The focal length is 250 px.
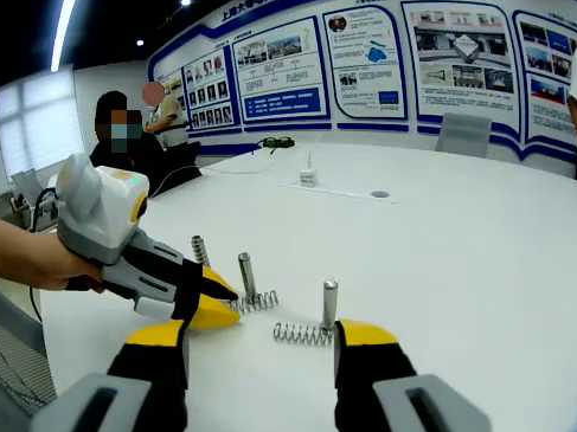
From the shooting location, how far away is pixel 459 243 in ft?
0.991

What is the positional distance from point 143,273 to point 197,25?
12.550 ft

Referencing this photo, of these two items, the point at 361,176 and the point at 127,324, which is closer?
the point at 127,324

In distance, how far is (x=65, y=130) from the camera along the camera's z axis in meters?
2.753

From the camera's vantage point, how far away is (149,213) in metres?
0.524

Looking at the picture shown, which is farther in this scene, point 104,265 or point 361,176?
point 361,176

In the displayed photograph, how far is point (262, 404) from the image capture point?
0.475ft

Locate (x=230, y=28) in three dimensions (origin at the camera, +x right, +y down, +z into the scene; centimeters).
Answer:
(-64.9, -229.2, 235.4)

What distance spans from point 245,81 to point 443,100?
7.058 feet

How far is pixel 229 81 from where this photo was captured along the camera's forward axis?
8.960 ft

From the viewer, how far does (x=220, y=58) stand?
263.8 centimetres

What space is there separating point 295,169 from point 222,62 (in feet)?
9.095

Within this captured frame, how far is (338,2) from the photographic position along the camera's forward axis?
1.619 meters

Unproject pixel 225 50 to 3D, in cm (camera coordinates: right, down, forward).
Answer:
(-73.6, -207.4, 253.6)

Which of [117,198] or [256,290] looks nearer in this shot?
[117,198]

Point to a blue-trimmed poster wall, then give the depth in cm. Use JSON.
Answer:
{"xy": [377, 44], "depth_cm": 165.7}

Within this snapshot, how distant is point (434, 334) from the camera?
182 millimetres

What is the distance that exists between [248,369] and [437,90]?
218.7cm
